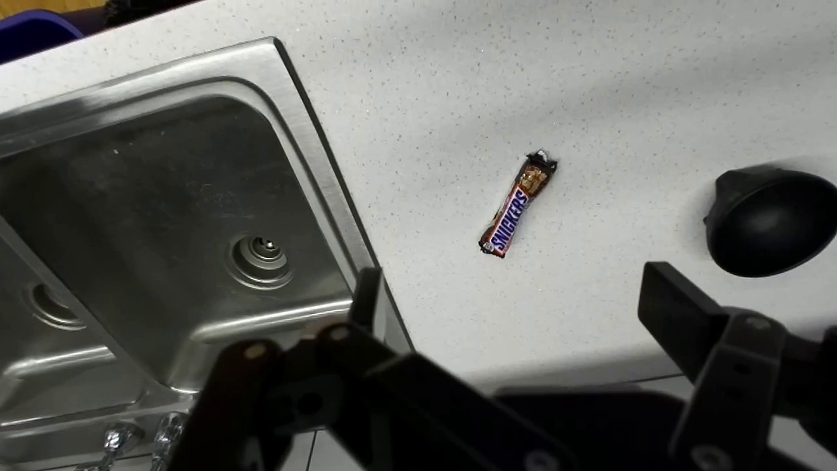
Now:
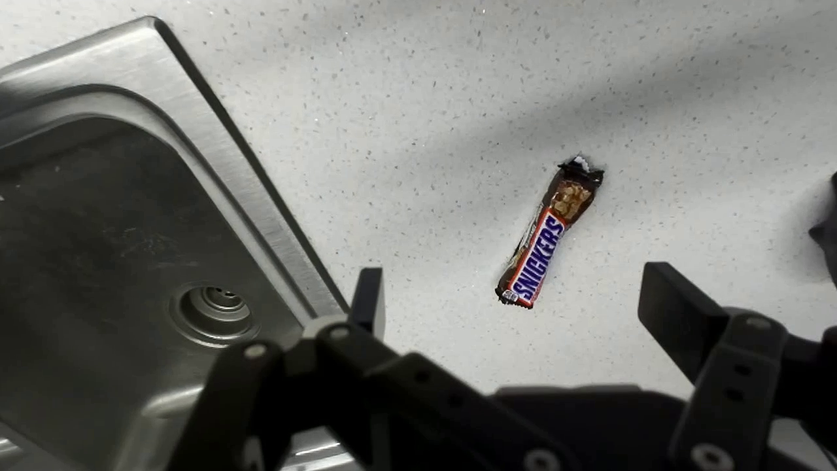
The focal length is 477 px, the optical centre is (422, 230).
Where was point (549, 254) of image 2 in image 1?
[517, 217]
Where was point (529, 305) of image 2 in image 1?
[502, 255]
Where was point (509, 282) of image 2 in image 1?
[488, 236]
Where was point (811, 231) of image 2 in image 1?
[704, 219]
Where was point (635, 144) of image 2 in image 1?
[580, 146]
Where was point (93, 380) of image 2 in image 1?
[157, 305]
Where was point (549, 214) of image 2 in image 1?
[518, 188]
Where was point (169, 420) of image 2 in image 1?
[211, 345]
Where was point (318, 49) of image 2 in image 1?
[375, 65]
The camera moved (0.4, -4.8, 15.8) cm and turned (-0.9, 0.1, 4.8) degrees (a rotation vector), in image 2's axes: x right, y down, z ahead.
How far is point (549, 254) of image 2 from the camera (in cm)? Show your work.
Match in image 1: (517, 217)
Lens distortion: small
Without the rotation = (517, 217) rotated by (0.9, -0.1, -4.8) degrees = (514, 202)
Disparity in y = 202 - 254 = -52 px
Pixels from centre = 202 - 230 = -28 px
Depth = (focal length * move down - pixels from centre * move ahead) / disparity = (477 * (-4.8) - (-28) * 15.8) / (-52) = (-2289.6 - (-442.4)) / (-52) = -1847.2 / (-52) = 35.5 cm
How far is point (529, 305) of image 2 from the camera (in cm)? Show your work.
Match in image 1: (502, 255)
Lens distortion: small
Without the rotation = (502, 255) rotated by (0.9, -0.1, -4.8) degrees = (503, 241)
Disparity in y = 241 - 305 = -64 px
Pixels from centre = 241 - 230 = 11 px
Depth = (focal length * move down - pixels from centre * move ahead) / disparity = (477 * (-4.8) - 11 * 15.8) / (-64) = (-2289.6 - 173.8) / (-64) = -2463.4 / (-64) = 38.5 cm
